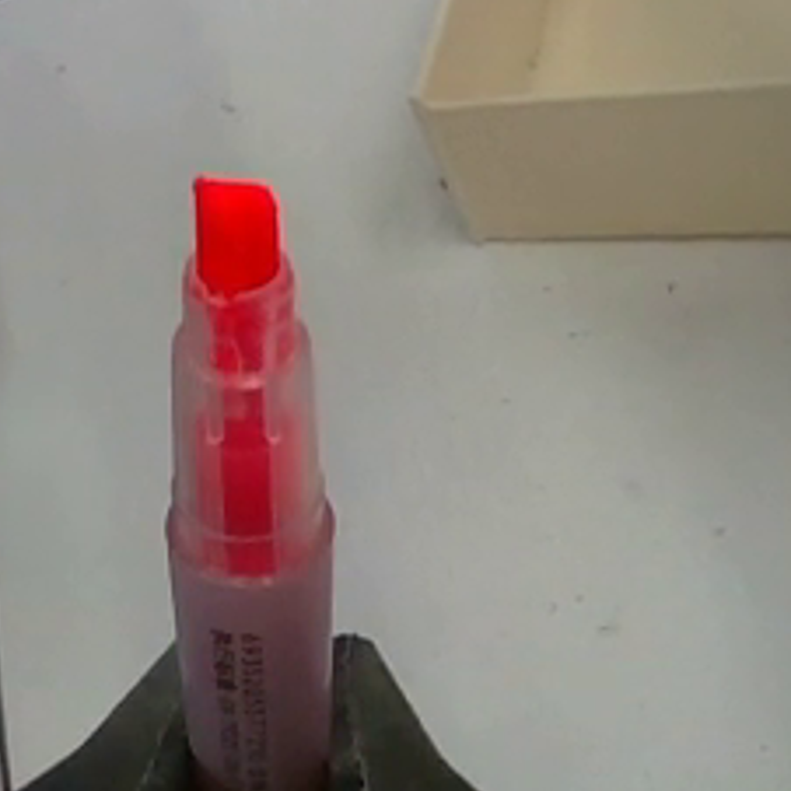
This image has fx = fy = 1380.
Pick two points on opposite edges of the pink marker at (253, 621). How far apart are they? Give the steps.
Real size ≈ 1.1 cm
Opposite edges: (176, 621), (330, 621)
Size in pixels = 330 - 176 = 154 px
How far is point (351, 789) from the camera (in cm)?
9.9
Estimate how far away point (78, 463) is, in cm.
52.0
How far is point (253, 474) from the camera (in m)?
0.084
